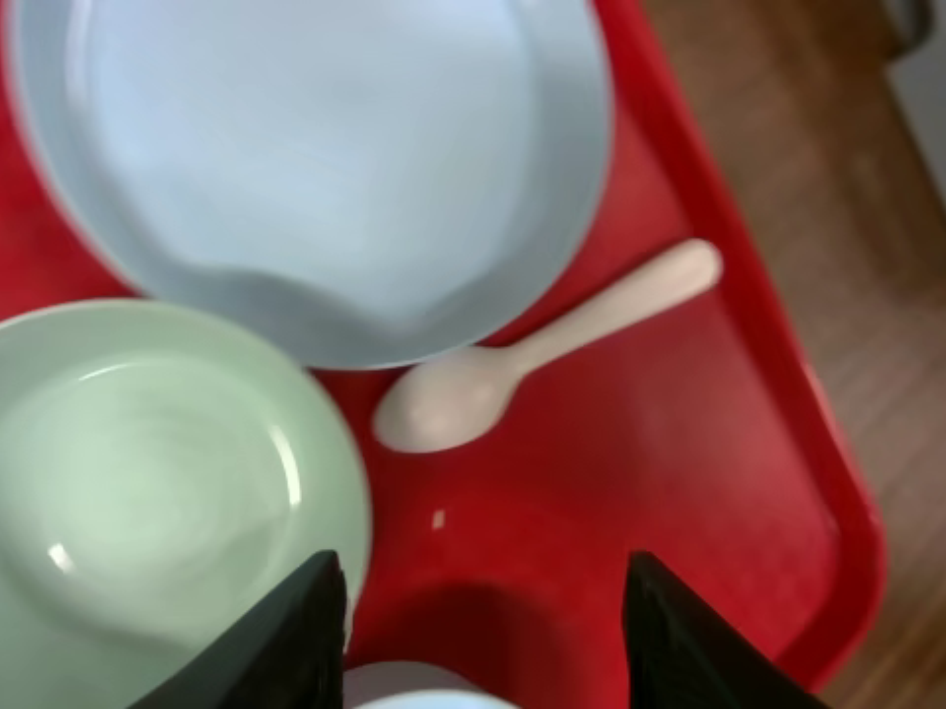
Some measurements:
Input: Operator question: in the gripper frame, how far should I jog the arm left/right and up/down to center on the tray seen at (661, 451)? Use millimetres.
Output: It's 72 mm right and 82 mm down.
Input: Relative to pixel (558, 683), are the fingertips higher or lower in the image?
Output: In the image, the fingertips appear higher than pixel (558, 683).
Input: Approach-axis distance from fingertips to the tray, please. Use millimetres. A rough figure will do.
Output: 153 mm forward.
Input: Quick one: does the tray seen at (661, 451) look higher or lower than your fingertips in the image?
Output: In the image, the tray seen at (661, 451) appears higher than the fingertips.
